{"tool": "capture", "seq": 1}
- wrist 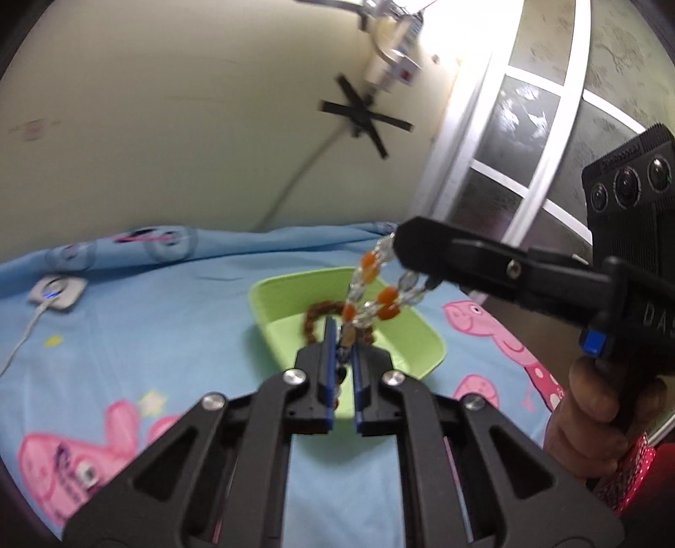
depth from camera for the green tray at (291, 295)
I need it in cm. 30.2
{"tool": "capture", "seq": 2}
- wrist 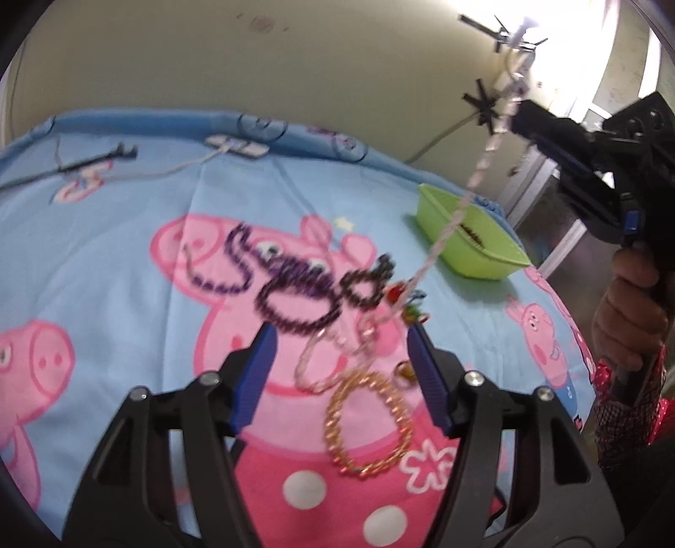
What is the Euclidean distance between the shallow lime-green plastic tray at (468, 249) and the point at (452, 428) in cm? 26.0
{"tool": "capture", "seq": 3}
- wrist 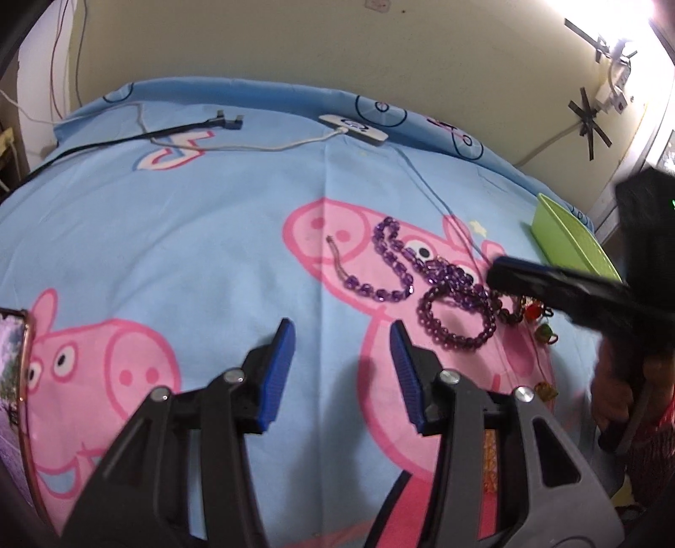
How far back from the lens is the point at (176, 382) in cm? 9.2
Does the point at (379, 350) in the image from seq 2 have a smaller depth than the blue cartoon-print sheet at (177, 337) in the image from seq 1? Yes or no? yes
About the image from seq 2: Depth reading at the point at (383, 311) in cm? 21.9
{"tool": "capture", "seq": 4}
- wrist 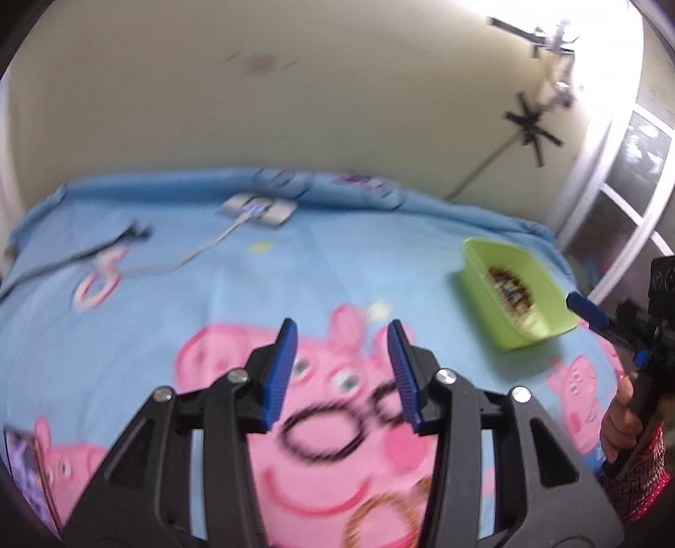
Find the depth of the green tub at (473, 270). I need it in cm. 29.5
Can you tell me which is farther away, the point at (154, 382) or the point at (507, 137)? point at (507, 137)
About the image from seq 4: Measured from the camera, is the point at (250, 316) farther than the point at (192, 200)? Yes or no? no
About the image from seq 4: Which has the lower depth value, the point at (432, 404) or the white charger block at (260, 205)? point at (432, 404)
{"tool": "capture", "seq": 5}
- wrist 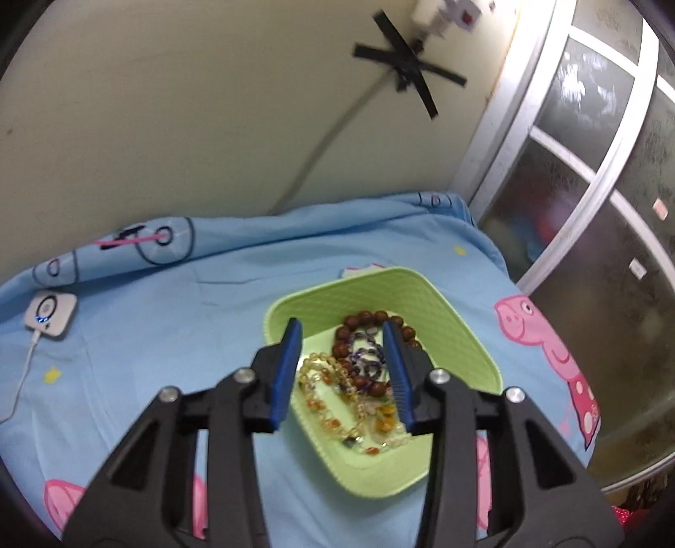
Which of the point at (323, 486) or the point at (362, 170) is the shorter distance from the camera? point at (323, 486)
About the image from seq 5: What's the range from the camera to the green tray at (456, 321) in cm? 23.6
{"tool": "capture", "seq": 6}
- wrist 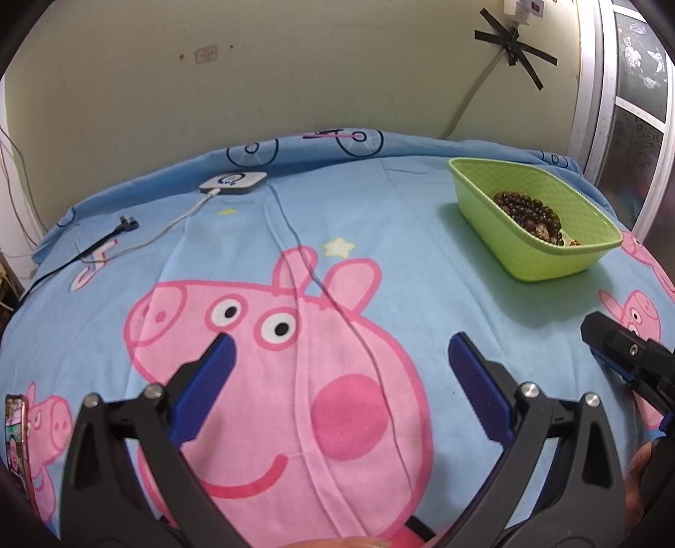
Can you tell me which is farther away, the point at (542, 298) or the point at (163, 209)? point at (163, 209)
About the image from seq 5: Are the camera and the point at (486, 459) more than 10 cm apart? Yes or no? yes
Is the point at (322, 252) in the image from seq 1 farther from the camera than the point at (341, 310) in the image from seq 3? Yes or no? yes
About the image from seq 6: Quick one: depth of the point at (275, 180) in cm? 33.6
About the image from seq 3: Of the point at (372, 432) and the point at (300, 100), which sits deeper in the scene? point at (300, 100)
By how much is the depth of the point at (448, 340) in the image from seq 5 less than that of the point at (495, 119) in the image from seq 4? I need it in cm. 11.3
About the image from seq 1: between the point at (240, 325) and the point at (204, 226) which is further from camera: point at (204, 226)
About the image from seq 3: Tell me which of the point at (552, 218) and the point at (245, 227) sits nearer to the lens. point at (245, 227)
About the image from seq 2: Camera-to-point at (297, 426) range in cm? 12.5
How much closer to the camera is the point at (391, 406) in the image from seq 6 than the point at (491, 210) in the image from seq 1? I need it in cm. 41.1
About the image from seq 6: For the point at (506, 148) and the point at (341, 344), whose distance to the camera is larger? point at (506, 148)
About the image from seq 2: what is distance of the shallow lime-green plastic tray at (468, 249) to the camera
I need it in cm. 28.0
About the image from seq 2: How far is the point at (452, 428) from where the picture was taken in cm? 5.9
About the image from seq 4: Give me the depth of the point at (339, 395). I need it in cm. 19.4
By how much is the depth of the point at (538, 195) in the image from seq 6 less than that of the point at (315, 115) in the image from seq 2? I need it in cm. 12.9
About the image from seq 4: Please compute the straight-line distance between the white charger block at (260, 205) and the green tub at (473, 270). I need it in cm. 29.6
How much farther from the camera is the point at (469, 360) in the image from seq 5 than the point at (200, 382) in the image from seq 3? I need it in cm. 12.4
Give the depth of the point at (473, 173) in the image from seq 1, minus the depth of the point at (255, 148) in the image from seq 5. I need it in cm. 29.5
